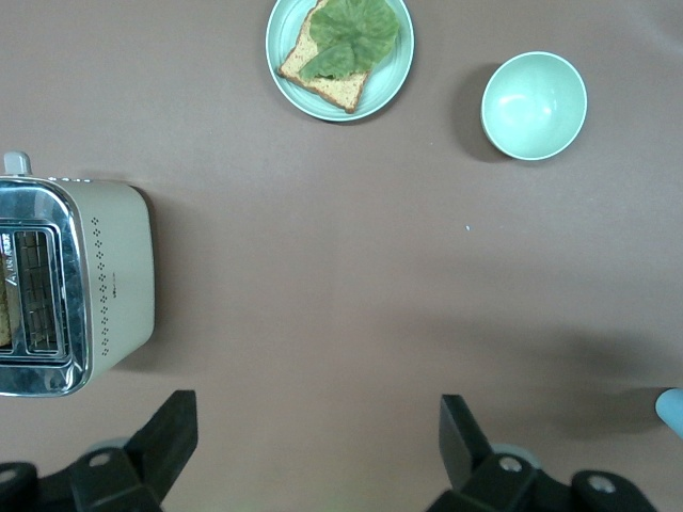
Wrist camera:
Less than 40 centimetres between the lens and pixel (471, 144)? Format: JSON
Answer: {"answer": false}
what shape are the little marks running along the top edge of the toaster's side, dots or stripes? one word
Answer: dots
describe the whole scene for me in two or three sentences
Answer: it's a view looking down at a plain greyish-brown surface, with a white and chrome toaster on the left and a mint green bowl at the upper right. at the top there's a light green plate holding a slice of bread with a lettuce-like leaf on it. two black gripper fingers poke in from the bottom, and the rounded end of something light blue shows at the right edge.
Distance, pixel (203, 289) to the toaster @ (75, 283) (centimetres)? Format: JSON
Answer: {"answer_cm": 19.6}
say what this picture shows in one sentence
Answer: a robot gripper's black fingers reach over a plain tabletop with a toaster, a small bowl and a plate of bread topped with a green leaf.
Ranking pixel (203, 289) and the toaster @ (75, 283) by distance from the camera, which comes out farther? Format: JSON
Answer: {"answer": "pixel (203, 289)"}
